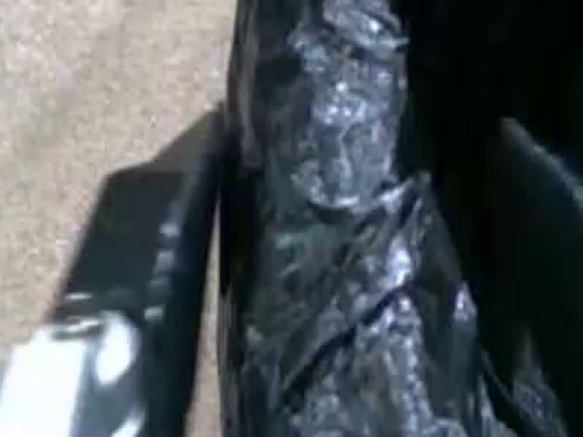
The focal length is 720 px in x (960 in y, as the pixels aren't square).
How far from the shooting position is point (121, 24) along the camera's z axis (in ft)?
1.25

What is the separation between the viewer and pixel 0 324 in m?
0.34

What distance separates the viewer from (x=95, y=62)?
0.37m

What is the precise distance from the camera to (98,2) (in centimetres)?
38.5

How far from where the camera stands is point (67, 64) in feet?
1.22
